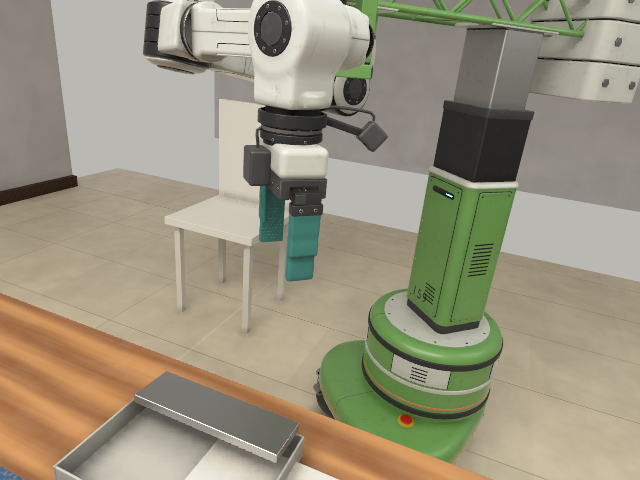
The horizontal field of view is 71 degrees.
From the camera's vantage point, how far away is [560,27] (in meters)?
1.126

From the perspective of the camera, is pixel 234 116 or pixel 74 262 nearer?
pixel 234 116

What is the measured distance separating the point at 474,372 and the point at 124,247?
2264 millimetres

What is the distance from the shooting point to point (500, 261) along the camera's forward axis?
10.081 feet

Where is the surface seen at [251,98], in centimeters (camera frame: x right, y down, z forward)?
(-89.3, -184.4, 585.7)

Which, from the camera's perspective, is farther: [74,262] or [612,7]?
[74,262]

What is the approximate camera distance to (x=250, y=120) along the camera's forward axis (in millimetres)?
2101

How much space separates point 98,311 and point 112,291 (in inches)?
7.49

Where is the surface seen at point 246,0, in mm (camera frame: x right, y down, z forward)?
(-893, -2911, 5462)

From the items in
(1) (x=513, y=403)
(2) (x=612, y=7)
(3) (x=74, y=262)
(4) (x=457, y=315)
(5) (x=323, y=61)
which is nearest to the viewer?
(5) (x=323, y=61)

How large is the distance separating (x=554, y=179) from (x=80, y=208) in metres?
4.532

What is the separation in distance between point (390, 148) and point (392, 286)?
311.5cm

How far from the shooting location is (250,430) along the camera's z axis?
1.706ft

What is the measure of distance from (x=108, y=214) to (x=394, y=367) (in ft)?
8.860

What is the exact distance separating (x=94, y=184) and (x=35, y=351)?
11.733 feet

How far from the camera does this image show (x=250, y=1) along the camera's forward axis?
5447 millimetres

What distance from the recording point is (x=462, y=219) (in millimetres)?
1132

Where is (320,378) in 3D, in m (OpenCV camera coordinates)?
(0.002, 0.454, 1.472)

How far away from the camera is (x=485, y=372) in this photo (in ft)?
4.058

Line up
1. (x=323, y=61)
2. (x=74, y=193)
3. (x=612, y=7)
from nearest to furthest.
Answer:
(x=323, y=61), (x=612, y=7), (x=74, y=193)

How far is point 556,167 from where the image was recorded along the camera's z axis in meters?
4.745

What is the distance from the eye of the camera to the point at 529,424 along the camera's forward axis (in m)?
1.666
